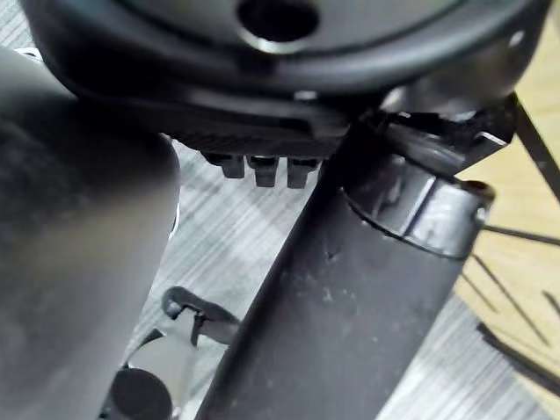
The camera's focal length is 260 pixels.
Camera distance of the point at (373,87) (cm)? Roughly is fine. 5 centimeters
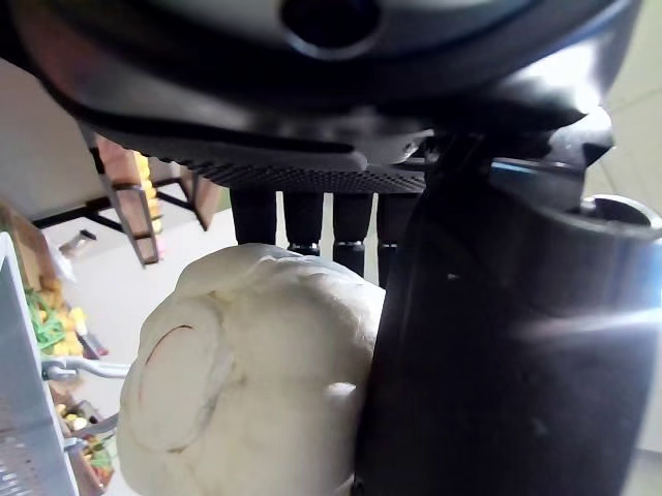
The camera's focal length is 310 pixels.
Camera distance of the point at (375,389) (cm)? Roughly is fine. 6 centimeters
